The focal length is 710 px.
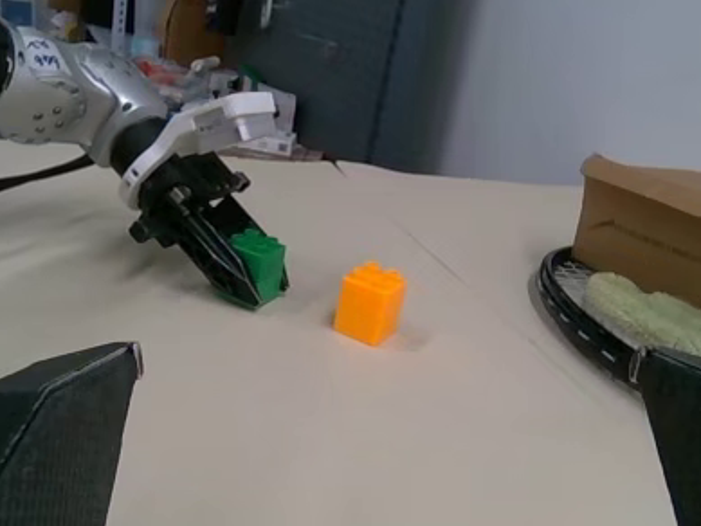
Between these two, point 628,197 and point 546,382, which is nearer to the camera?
point 546,382

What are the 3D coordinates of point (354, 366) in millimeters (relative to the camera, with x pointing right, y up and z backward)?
(2, -59, -399)

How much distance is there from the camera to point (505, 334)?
0.47 m

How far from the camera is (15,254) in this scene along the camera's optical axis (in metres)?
0.46

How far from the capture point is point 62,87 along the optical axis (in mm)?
419

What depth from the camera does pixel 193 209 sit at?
430 millimetres

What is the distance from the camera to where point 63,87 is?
420mm

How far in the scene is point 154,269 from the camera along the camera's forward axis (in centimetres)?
47.3

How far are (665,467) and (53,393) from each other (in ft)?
0.25

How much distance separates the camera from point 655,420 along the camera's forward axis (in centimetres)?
9.4

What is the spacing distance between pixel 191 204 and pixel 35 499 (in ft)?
1.23

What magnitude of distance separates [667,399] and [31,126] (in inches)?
16.27

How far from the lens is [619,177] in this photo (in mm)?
581

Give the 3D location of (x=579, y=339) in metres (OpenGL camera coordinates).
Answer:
(0.154, -0.052, -0.476)

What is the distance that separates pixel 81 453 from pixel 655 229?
1.816 ft

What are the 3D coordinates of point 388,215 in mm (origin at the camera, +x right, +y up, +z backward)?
(37, 45, -692)

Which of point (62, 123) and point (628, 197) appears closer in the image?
point (62, 123)

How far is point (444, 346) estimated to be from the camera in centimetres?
44.1

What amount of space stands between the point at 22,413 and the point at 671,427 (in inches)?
3.00

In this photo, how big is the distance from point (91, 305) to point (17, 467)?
0.37 m
